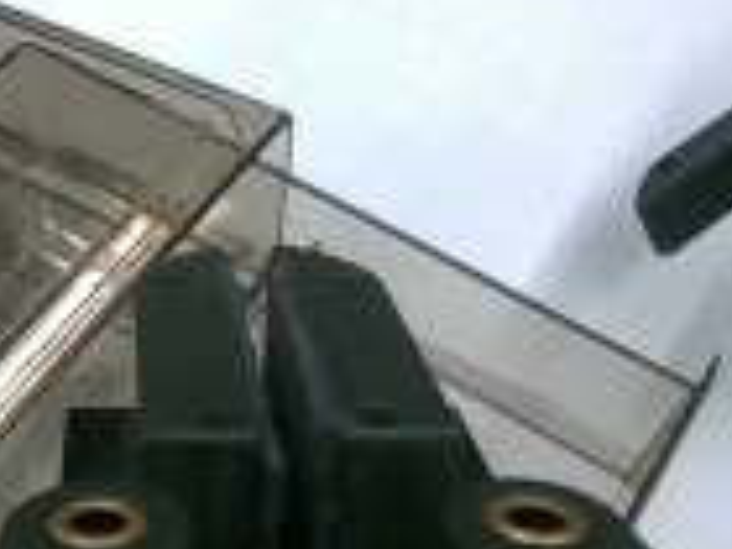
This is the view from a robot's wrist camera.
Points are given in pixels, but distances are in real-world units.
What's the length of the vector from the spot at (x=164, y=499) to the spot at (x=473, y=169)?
11.2 in
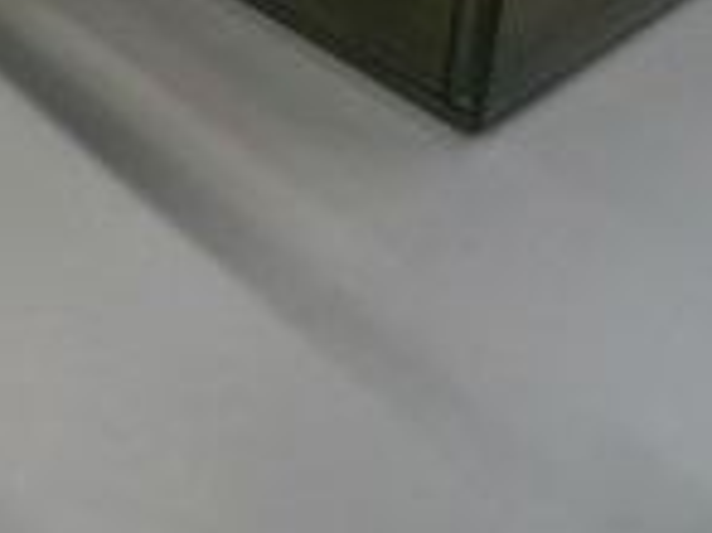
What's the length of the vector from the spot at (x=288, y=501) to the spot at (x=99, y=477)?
1.0 in
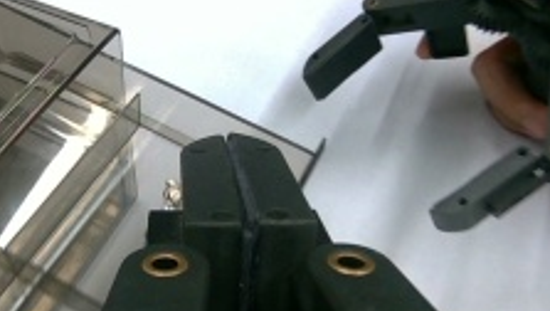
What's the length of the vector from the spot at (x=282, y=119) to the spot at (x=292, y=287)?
9.2 in
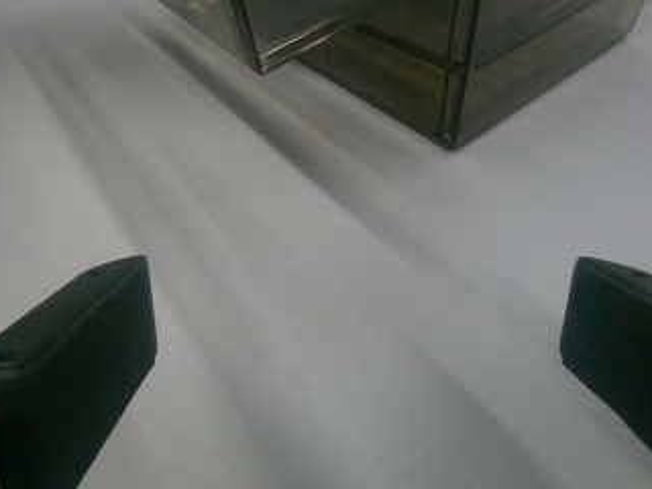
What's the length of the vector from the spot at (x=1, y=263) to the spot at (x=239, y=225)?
3.6 in
